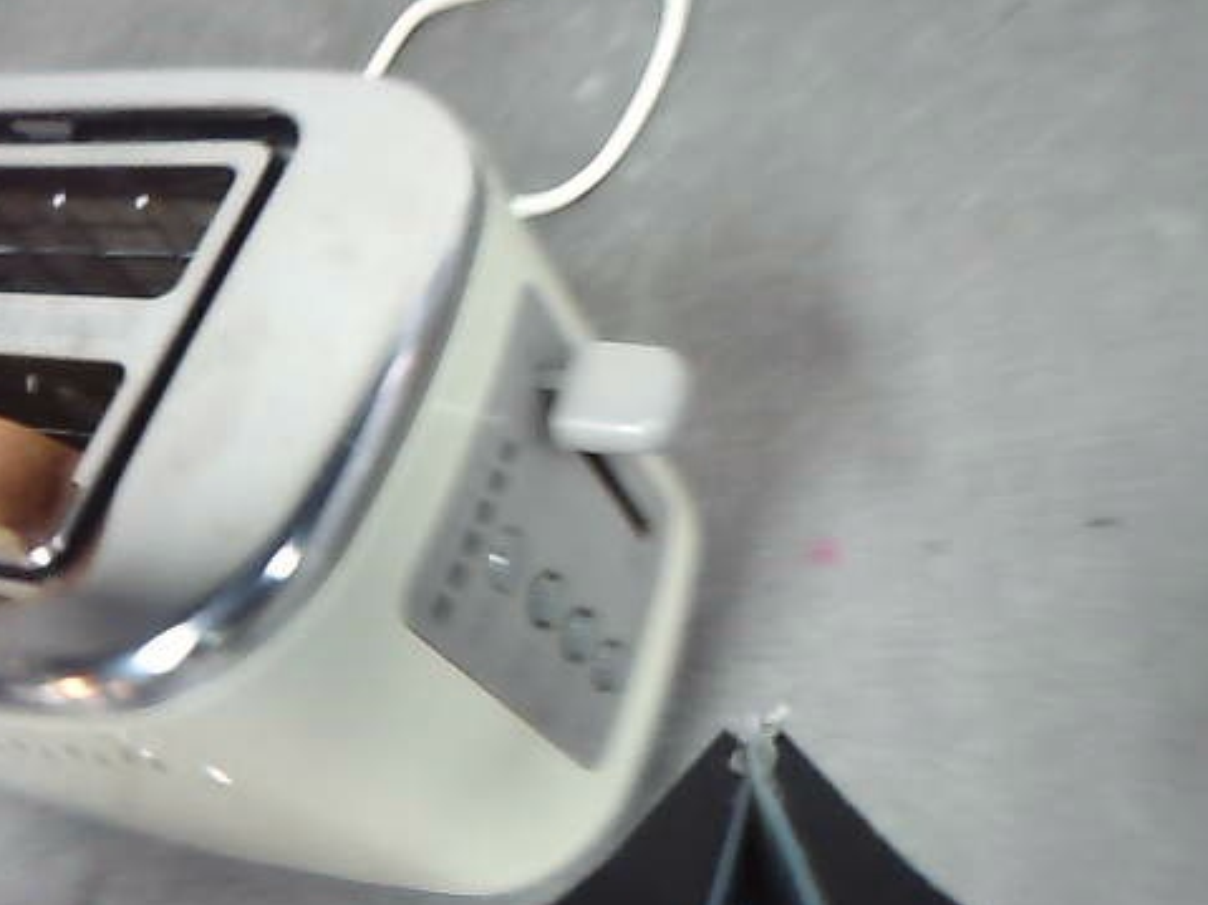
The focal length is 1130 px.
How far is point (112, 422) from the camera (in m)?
0.217
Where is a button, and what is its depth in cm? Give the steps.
Location: (621, 397)
Edge pixels: (556, 393), (684, 406)
Apparent size = √((684 - 556)² + (406 - 393)²) = 129 px
Real size ≈ 3.0 cm
Distance from the camera = focal length × real size / apparent size = 1130 × 3.0 / 129 = 26.3 cm
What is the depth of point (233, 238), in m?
0.234
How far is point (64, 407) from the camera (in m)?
0.250
